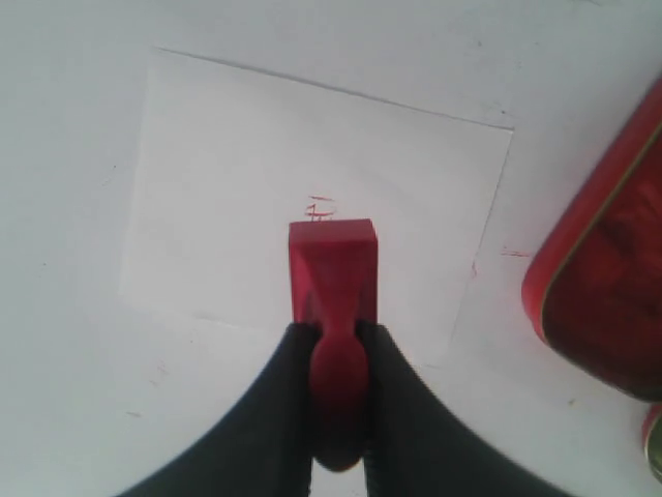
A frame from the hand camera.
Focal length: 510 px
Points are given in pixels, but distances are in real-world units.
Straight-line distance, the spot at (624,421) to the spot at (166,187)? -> The spot at (624,421) and the spot at (166,187) sit about 23 cm from each other.
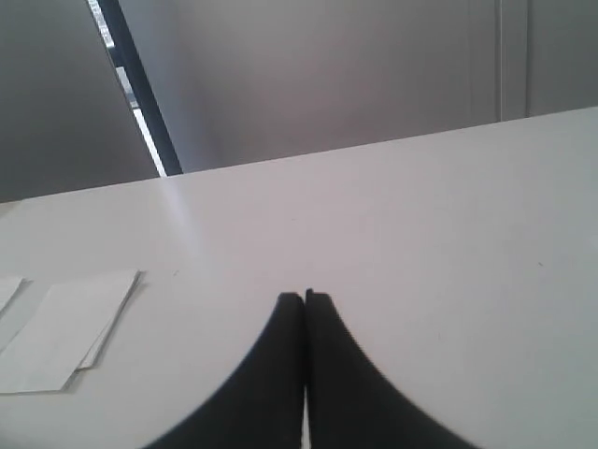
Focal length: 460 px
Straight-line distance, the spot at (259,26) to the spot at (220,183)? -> The spot at (259,26) and the spot at (220,183) sit about 36 cm from each other.
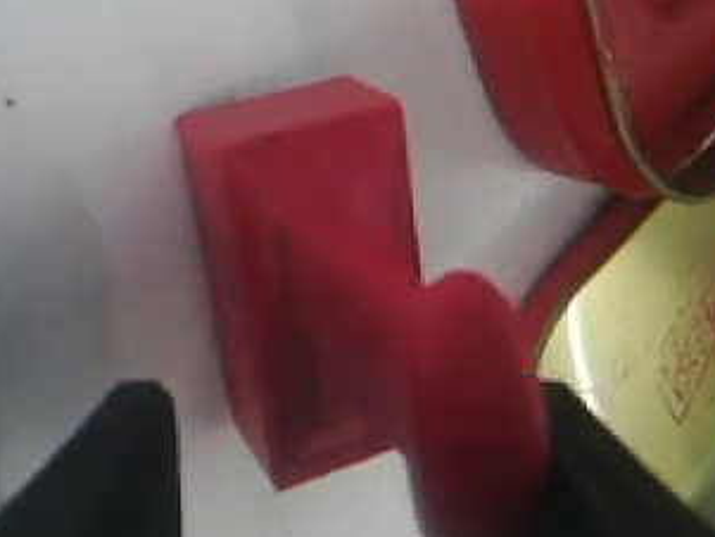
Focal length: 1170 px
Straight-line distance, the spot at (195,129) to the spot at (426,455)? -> The spot at (195,129) and the spot at (426,455) sit about 5 cm from each other.
